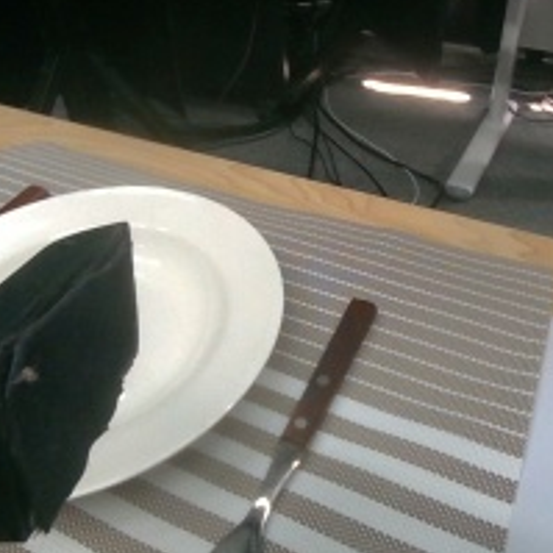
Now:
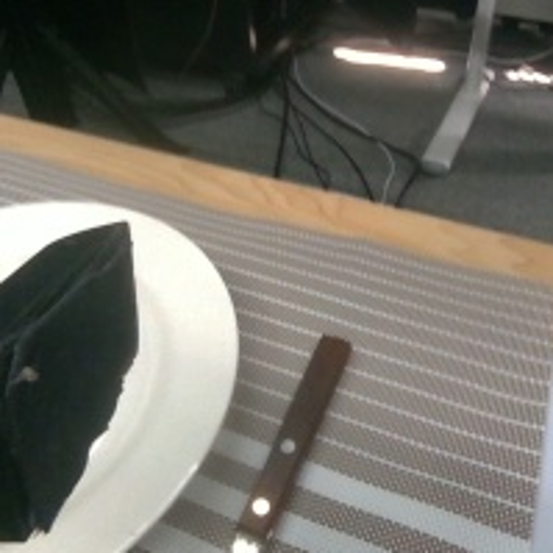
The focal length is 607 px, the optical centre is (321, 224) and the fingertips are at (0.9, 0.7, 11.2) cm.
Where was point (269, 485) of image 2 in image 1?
[306, 410]
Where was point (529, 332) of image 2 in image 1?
[530, 303]
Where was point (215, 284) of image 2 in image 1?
[264, 252]
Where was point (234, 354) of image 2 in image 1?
[280, 303]
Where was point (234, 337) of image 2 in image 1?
[280, 296]
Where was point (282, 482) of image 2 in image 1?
[317, 408]
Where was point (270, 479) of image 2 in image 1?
[307, 406]
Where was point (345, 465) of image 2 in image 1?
[369, 398]
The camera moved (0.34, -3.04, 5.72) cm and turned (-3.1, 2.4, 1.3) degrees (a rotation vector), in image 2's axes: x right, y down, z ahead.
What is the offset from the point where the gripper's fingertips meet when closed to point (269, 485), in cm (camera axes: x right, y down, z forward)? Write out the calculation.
Same point in image 1: (306, 410)
Lens distortion: small
Without the rotation = (306, 410) rotated by (3.1, -2.4, -1.3) degrees = (285, 375)
Disparity in y = 375 − 485 = -110 px
Pixels from centre = 375 − 224 = 151 px
Depth = (focal length × move down − pixels from centre × move ahead) / disparity = (607 × (-3.04) − 151 × 5.72) / (-110) = (-1845.28 − 863.72) / (-110) = -2709 / (-110) = 24.6 cm
Right of the camera = (x − centre x) × depth / focal length = (269 − 321) × 24.6 / 607 = -2.1 cm
Down from the camera = (y − centre y) × depth / focal length = (485 − 224) × 24.6 / 607 = 10.6 cm
From the fingertips = (right, down, depth) − fingertips = (-2.1, 10.6, 24.6) − (0.9, 0.7, 11.2) = (-3.0, 9.9, 13.4) cm
Would the fingertips close on that exact spot? no
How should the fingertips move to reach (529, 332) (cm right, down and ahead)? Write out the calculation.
Same point in image 1: (530, 303)
Lens distortion: small
Without the rotation = (530, 303) rotated by (3.1, -2.4, -1.3) degrees = (502, 265)
Disparity in y = 265 − 332 = -67 px
Pixels from centre = 265 − 224 = 41 px
Depth = (focal length × move down − pixels from centre × move ahead) / disparity = (607 × (-3.04) − 41 × 5.72) / (-67) = (-1845.28 − 234.52) / (-67) = -2079.8 / (-67) = 31.0 cm
Right of the camera = (x − centre x) × depth / focal length = (529 − 321) × 31.0 / 607 = 10.6 cm
Down from the camera = (y − centre y) × depth / focal length = (332 − 224) × 31.0 / 607 = 5.5 cm
From the fingertips = (right, down, depth) − fingertips = (10.6, 5.5, 31.0) − (0.9, 0.7, 11.2) = (9.7, 4.8, 19.8) cm
Would the fingertips close on that exact spot? no
